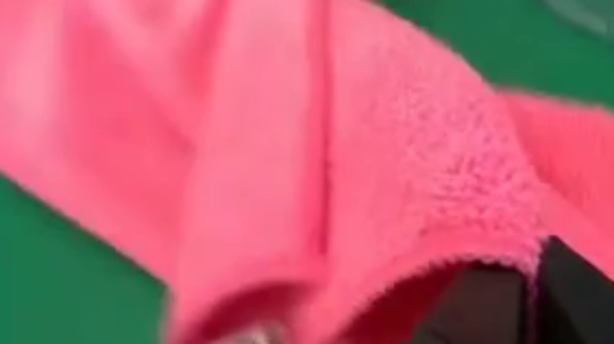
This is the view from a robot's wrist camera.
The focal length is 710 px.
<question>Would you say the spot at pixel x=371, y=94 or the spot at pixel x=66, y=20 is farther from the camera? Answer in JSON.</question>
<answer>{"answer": "spot at pixel x=66, y=20"}</answer>
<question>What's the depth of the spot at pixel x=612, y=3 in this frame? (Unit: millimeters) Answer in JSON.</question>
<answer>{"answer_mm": 225}</answer>
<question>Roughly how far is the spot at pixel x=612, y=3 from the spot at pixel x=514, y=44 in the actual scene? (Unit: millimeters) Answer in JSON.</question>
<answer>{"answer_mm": 37}</answer>
